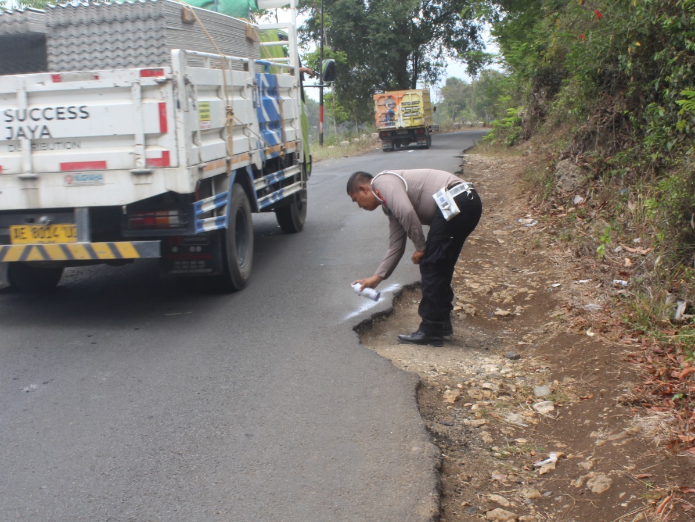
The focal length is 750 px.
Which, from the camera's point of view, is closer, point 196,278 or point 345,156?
point 196,278

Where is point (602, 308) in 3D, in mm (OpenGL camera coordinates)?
(1971, -366, -5725)

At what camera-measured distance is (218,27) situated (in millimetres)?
7228

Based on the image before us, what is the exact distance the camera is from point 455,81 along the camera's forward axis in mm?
71626

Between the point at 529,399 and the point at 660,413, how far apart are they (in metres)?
0.84

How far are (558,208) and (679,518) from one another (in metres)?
6.69

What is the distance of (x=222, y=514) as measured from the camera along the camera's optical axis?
10.6 feet

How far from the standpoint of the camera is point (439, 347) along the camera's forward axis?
547 cm

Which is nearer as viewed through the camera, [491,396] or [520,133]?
[491,396]

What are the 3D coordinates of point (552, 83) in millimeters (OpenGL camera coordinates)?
(4240, 3656, -15335)

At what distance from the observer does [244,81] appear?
7133mm

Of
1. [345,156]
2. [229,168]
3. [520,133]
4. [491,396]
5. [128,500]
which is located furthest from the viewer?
[345,156]

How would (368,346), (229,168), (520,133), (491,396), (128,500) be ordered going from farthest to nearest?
(520,133)
(229,168)
(368,346)
(491,396)
(128,500)

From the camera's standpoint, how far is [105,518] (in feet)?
10.6

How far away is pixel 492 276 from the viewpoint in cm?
754

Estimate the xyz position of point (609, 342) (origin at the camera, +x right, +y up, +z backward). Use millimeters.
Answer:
(1788, -556, -5045)

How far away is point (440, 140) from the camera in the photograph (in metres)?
34.7

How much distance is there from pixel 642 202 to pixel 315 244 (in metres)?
3.85

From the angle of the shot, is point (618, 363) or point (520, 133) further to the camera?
point (520, 133)

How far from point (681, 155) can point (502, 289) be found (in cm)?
198

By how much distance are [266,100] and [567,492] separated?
5.60 meters

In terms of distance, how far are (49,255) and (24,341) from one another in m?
0.67

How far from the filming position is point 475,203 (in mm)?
5280
